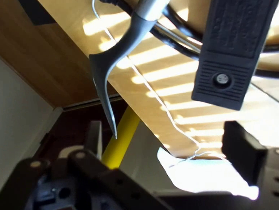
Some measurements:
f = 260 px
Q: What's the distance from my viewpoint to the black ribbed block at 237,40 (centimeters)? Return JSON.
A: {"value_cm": 17.8}
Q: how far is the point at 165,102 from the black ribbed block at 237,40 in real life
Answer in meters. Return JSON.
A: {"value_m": 0.178}
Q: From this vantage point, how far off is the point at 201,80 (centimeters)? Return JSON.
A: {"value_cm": 20.5}
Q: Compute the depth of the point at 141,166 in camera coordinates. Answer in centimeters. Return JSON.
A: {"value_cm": 108.7}
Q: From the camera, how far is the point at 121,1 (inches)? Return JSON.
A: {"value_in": 9.6}
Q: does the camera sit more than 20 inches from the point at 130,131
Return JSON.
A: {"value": true}
